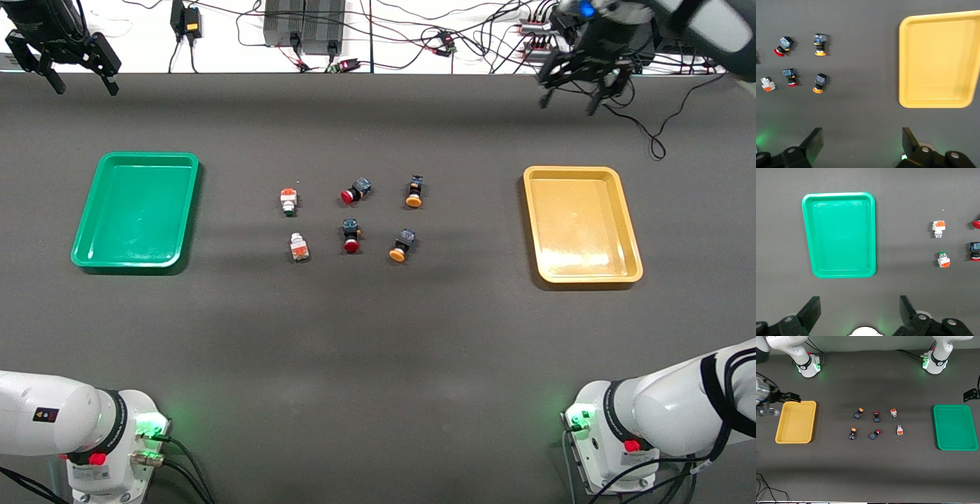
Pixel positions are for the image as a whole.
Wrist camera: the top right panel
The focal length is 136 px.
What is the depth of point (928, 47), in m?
0.465
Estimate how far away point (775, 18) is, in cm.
50.0
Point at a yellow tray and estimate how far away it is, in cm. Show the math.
Pixel: (938, 59)
Opposite edges: (938, 14), (938, 107)
Span in the image = 107 - 14 = 93 px
True span ≈ 33.4 cm
Distance = focal length · true span / span in the image = 136 · 33.4 / 93 = 48.8 cm
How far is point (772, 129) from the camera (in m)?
0.737
